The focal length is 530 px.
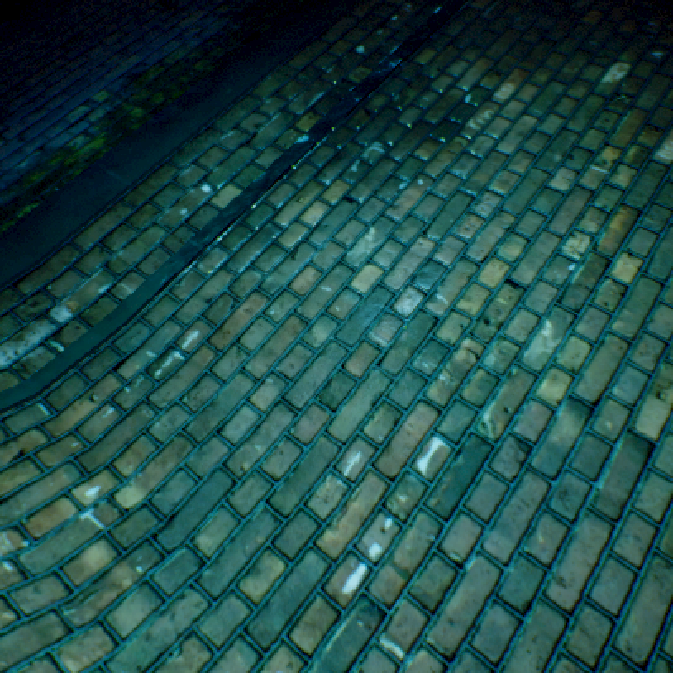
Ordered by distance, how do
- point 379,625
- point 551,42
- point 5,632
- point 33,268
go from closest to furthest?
point 5,632
point 379,625
point 33,268
point 551,42

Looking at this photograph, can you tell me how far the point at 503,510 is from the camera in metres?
1.59

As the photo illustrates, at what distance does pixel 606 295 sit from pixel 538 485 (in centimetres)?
74

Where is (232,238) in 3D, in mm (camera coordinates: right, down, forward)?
(-431, -409, 2151)

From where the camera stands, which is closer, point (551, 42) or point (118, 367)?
point (118, 367)

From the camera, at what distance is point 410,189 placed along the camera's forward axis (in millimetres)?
2191

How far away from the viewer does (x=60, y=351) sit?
76.5 inches

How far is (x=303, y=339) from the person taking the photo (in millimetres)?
1906

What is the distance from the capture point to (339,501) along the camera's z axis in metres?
1.64

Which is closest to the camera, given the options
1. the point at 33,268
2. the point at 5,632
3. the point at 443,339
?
the point at 5,632

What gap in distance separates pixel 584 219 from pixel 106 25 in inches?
114

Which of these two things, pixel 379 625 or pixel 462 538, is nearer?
pixel 379 625

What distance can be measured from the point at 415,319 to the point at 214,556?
0.99 metres

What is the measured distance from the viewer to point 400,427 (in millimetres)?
1731

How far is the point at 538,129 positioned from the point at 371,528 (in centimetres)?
181

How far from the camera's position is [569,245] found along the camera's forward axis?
1.99 meters

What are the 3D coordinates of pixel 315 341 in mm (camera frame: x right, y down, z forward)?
(-78, 11, 1900)

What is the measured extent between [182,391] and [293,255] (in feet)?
2.19

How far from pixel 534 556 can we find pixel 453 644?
32cm

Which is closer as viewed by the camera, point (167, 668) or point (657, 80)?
point (167, 668)

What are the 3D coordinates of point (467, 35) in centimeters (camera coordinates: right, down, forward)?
(68, -158, 264)

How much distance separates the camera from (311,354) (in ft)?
6.16

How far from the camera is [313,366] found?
1.86 metres
